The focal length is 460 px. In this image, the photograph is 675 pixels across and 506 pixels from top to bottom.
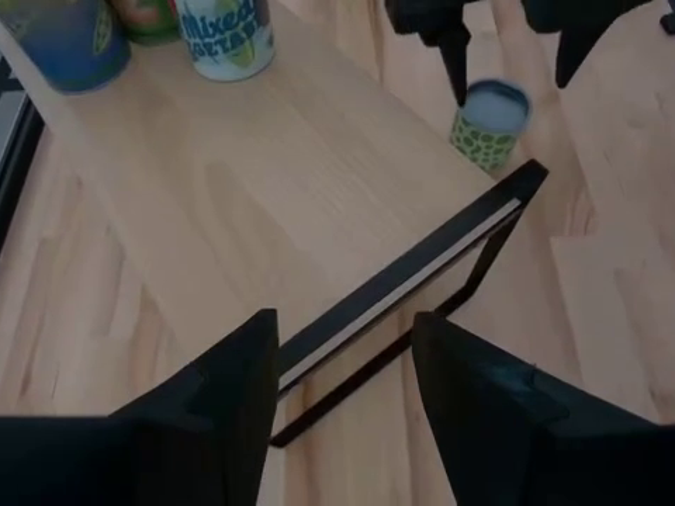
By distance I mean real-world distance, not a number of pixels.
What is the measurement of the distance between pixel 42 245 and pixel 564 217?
0.498m

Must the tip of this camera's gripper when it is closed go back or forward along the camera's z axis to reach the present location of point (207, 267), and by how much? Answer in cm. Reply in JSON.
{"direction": "forward", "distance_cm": 14.3}

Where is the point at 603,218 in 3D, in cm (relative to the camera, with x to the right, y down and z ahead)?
(24.0, -3.1, 42.2)

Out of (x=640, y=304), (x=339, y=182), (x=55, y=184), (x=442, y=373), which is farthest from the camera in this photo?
(x=55, y=184)

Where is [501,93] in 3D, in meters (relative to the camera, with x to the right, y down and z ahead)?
(0.149, -0.146, 0.424)

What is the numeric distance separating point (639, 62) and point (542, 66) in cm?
10.0

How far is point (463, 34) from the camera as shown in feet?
0.994

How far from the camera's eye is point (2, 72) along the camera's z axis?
5.721ft

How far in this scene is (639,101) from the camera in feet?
1.574

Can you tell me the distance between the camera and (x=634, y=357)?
1.205 feet

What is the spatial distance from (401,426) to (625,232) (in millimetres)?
264

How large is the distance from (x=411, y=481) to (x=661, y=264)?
0.922 ft

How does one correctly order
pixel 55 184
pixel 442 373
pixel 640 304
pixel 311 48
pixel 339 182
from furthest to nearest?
1. pixel 55 184
2. pixel 640 304
3. pixel 311 48
4. pixel 339 182
5. pixel 442 373

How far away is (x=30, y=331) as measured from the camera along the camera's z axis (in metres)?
0.392

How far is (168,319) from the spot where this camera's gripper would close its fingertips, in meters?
0.163

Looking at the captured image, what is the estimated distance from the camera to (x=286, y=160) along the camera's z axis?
0.284 metres

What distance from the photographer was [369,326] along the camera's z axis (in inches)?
8.78

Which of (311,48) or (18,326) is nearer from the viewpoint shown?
(311,48)

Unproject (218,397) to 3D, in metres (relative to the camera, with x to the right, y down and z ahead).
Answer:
(-0.017, 0.020, 0.063)

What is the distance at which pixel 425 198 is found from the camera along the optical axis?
26.7 centimetres

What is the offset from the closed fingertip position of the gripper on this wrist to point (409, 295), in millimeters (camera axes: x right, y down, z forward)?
(31, 1, 115)

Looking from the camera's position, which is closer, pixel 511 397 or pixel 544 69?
pixel 511 397

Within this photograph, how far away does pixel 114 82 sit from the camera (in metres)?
0.322

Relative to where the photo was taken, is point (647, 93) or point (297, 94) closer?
point (297, 94)

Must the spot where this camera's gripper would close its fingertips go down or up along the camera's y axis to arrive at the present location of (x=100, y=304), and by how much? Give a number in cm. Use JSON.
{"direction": "down", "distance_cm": 2.6}

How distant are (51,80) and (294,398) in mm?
297

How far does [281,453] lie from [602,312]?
283 millimetres
